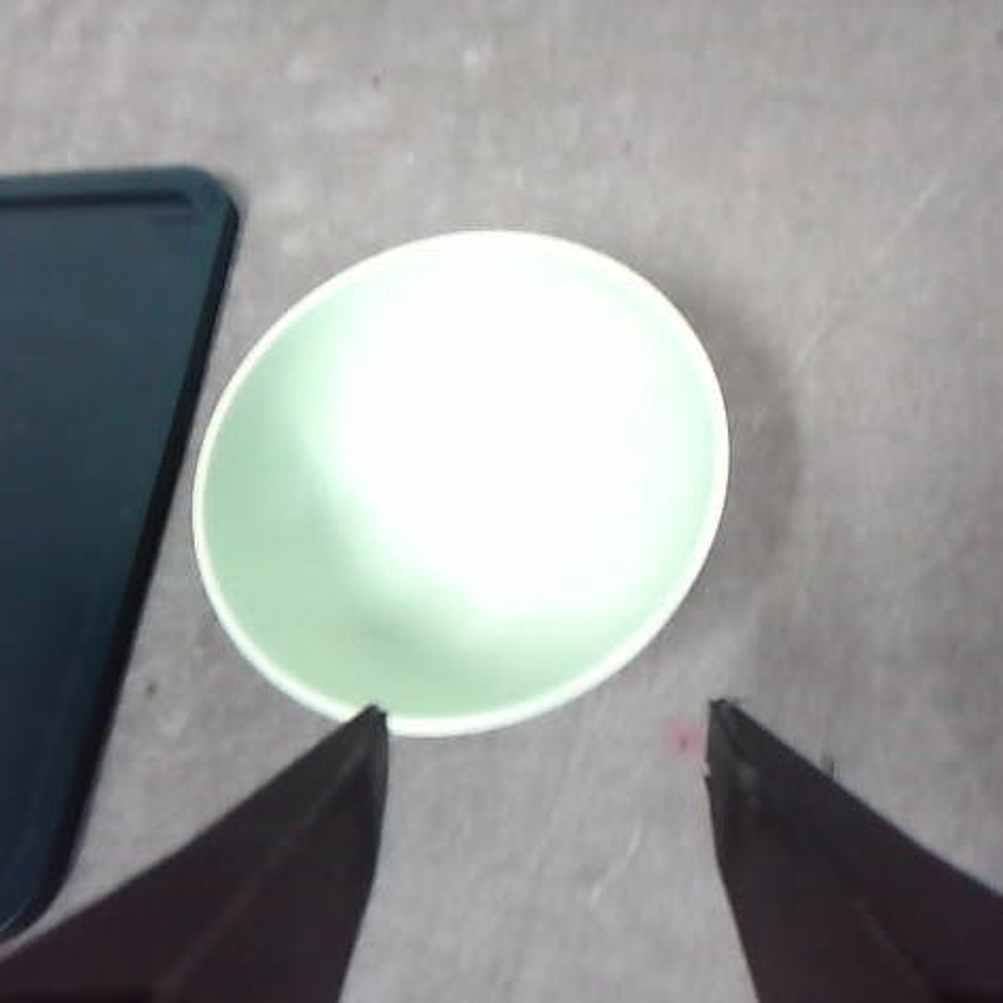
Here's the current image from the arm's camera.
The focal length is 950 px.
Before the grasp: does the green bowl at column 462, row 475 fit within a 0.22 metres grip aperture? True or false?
True.
